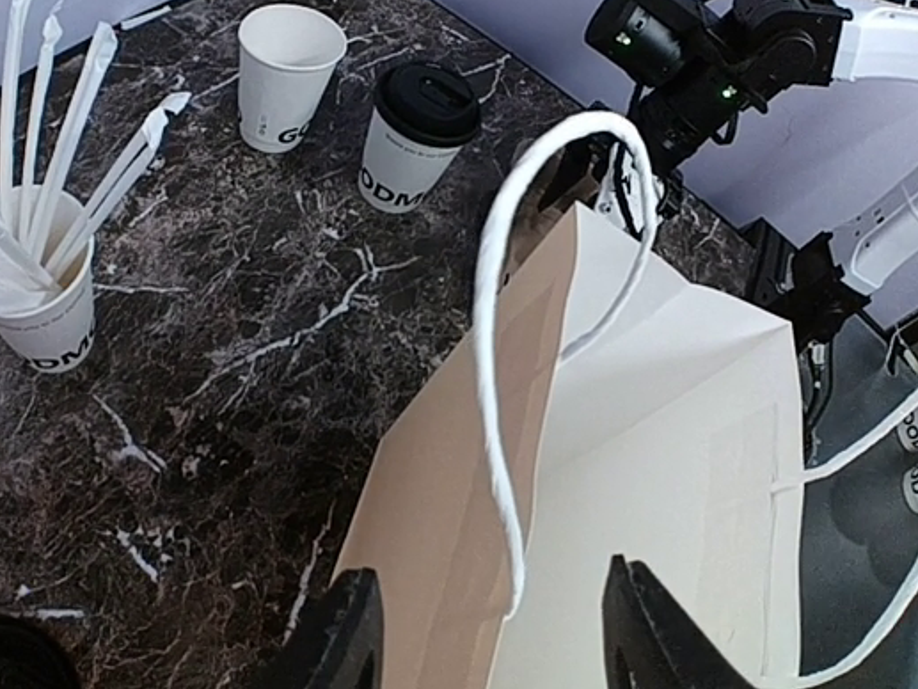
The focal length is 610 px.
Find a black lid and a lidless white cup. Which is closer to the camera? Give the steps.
Black lid: at (421, 100), depth ≈ 44.2 cm
Lidless white cup: at (52, 338), depth ≈ 29.4 cm
Depths: 29.4 < 44.2
Closer to the camera: lidless white cup
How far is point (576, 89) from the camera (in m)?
0.823
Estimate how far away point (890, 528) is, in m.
0.576
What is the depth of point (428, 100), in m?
0.448
